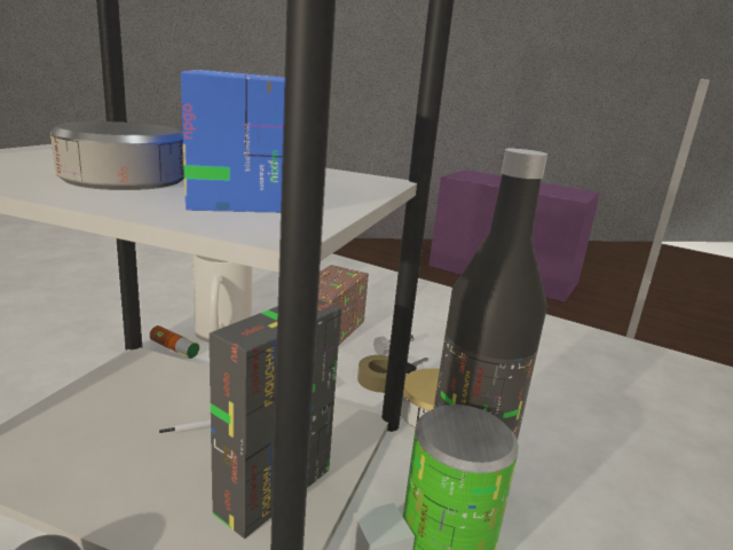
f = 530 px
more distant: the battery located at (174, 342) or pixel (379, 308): Pixel (379, 308)
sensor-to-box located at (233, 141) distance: 304 mm
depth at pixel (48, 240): 1009 mm
